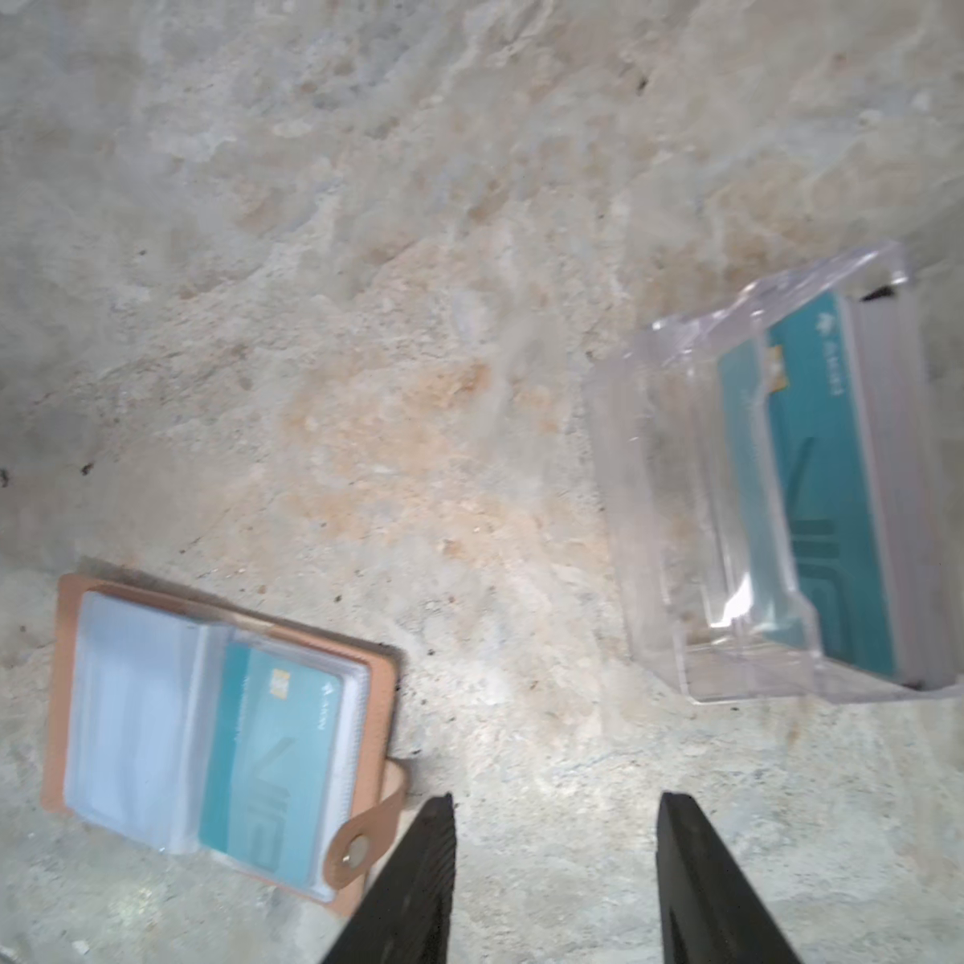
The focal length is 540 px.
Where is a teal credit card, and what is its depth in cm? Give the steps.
Position in the image: (279, 700)
Edges: (258, 869), (287, 659)
Apparent size = √((287 − 258)² + (869 − 659)²) = 212 px
Actual size ≈ 8.8 cm
Distance from the camera = focal length × actual size ÷ apparent size = 540 × 8.8 ÷ 212 = 22.4 cm
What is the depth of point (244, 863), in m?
0.233
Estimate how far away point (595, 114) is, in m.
0.200
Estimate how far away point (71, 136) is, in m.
0.241
